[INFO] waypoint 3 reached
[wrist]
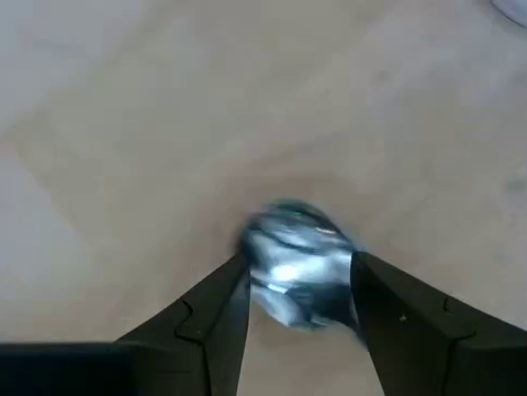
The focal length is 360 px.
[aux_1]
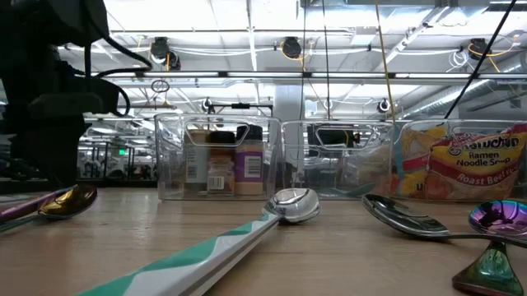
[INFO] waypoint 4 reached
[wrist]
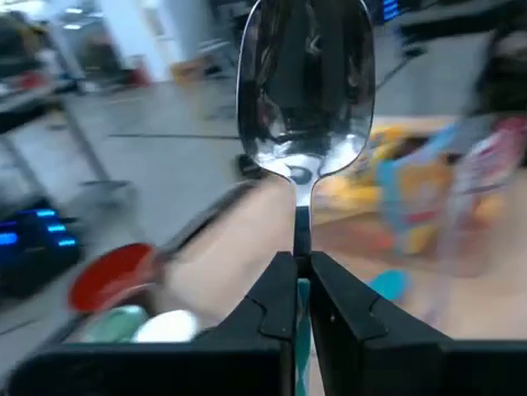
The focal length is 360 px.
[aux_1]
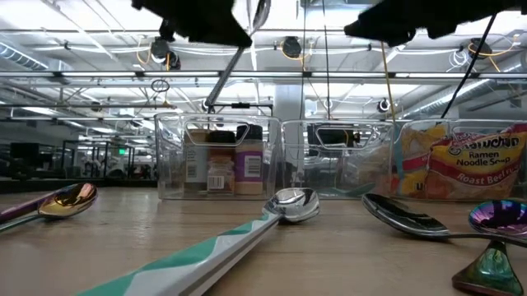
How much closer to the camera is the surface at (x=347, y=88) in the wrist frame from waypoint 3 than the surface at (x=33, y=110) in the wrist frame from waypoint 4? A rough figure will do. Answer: 2393 mm.
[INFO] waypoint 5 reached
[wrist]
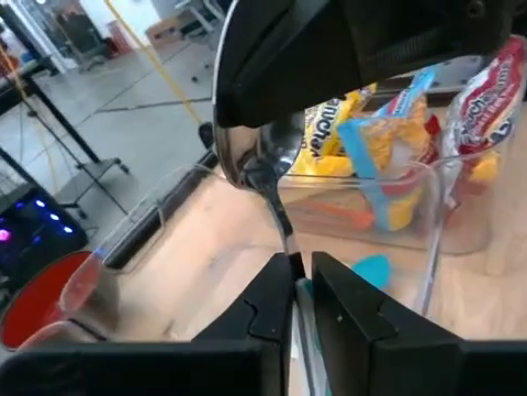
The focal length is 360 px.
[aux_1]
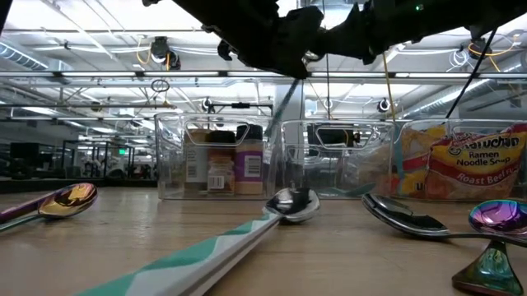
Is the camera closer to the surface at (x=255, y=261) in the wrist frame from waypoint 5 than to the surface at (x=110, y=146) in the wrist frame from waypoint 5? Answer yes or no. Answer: Yes.
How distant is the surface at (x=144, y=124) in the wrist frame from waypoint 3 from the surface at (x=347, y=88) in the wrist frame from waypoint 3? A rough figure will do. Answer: 72 mm.
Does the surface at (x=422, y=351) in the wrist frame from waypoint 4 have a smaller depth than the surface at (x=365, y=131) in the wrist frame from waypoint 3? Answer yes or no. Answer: Yes.
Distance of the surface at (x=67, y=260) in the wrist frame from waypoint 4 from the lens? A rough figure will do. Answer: 2375 mm.
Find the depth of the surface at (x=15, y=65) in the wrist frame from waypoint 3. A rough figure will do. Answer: 125 mm.
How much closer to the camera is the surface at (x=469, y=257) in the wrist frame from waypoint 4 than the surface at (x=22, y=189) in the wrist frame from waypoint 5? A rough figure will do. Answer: 1801 mm.
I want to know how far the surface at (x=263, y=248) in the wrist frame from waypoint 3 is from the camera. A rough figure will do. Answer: 116 mm.
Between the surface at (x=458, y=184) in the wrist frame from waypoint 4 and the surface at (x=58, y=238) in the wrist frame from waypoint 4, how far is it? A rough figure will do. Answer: 2521 mm.
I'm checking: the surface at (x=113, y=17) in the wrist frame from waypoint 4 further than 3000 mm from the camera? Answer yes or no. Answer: Yes.
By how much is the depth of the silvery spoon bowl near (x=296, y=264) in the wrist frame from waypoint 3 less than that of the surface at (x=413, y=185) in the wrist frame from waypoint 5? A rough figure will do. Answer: 167 mm.
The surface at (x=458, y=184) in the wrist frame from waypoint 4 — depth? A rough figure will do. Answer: 351 mm.
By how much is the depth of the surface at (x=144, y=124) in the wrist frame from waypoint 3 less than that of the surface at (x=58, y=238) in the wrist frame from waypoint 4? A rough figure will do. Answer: 2201 mm.
